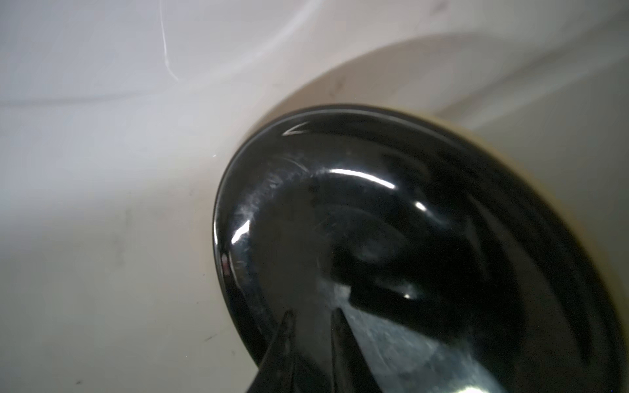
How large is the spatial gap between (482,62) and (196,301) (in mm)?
162

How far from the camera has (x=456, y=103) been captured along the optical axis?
67 millimetres

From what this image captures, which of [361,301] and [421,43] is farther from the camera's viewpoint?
[361,301]

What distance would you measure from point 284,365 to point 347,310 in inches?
1.35

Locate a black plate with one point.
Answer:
(374, 203)

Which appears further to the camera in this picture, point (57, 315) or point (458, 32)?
point (57, 315)

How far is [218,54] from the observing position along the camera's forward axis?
0.201ft

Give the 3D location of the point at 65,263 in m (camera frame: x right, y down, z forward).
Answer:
(-0.108, 0.028, 0.096)

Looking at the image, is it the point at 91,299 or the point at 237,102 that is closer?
the point at 237,102

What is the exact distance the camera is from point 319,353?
4.01 inches

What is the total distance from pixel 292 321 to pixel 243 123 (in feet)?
0.245

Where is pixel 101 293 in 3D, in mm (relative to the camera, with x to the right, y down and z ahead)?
(-99, 44, 103)

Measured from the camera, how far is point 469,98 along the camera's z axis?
2.56 inches

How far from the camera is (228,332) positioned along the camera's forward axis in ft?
0.444

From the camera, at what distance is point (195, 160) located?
0.323 ft

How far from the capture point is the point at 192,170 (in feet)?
0.343

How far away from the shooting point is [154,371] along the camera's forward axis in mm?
108
